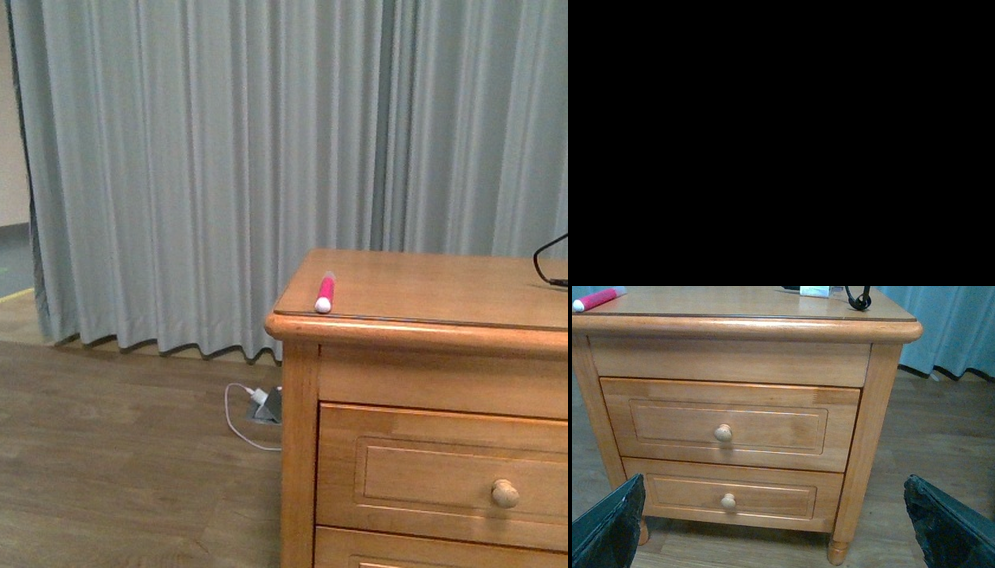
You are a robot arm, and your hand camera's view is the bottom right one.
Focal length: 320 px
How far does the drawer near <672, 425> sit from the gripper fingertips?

41.7 cm.

